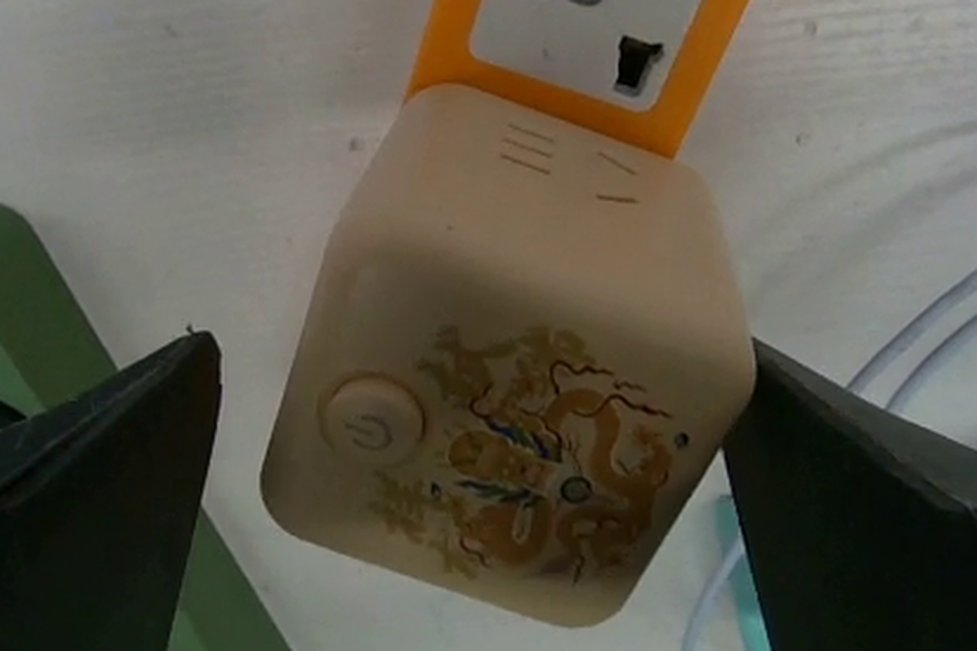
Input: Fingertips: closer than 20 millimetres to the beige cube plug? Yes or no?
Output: No
